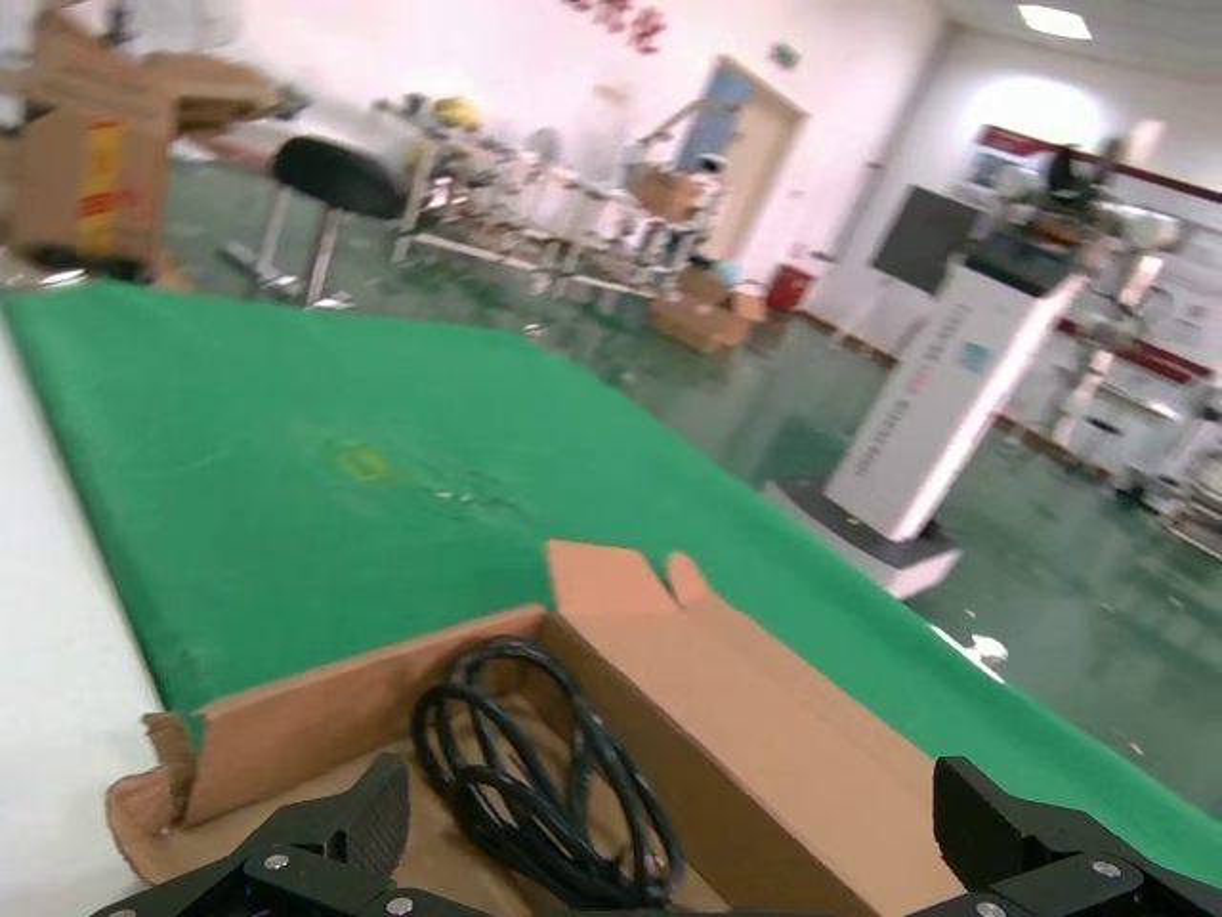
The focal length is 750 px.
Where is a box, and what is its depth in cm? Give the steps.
Pixel: (90, 176)
Edges: (84, 252), (104, 48)
Apparent span = sqrt((104 - 84)^2 + (252 - 48)^2) = 205 px
Actual span ≈ 44.1 cm
Depth = focal length * actual span / apparent span = 750 * 44.1 / 205 = 161.3 cm
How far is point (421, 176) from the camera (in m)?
4.179
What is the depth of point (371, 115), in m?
4.409
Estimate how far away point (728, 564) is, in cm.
63.6
